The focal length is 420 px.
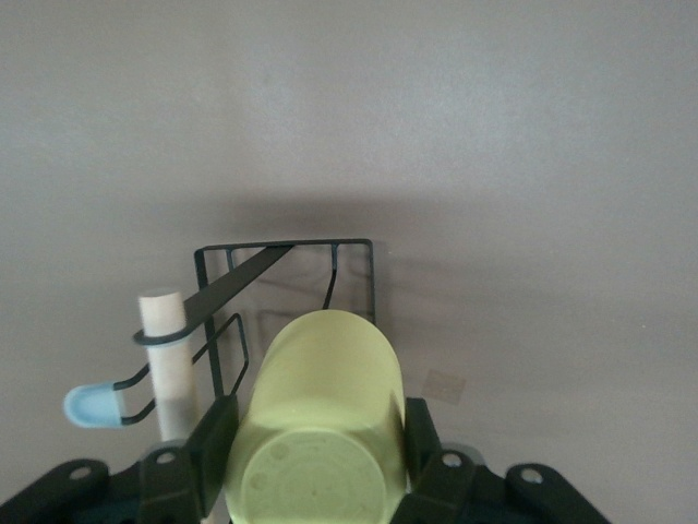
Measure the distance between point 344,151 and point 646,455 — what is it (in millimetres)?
325

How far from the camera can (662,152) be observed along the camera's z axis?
27.4 cm

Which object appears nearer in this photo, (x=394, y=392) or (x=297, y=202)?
(x=394, y=392)

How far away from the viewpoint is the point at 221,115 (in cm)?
29.7

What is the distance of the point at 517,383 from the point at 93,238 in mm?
346

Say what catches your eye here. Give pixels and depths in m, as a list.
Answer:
- grey-tipped peg [91,405]: 0.180 m
- yellow cup [316,420]: 0.120 m

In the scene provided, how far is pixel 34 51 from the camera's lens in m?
0.300

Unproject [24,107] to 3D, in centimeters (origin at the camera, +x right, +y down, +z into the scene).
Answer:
(-24.2, -11.5, 30.9)

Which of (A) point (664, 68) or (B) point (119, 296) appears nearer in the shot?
(A) point (664, 68)

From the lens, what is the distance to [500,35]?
268mm

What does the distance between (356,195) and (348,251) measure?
0.133ft

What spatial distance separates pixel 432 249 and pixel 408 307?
4.7cm

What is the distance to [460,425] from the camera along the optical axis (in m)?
0.331

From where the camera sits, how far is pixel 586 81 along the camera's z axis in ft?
0.884

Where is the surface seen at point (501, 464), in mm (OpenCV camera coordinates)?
(120, 161, 335)

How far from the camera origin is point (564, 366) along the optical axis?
313mm

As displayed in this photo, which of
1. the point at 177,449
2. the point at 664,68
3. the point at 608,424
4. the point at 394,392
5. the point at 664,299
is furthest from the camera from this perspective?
the point at 608,424

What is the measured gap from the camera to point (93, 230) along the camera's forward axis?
32.6 cm
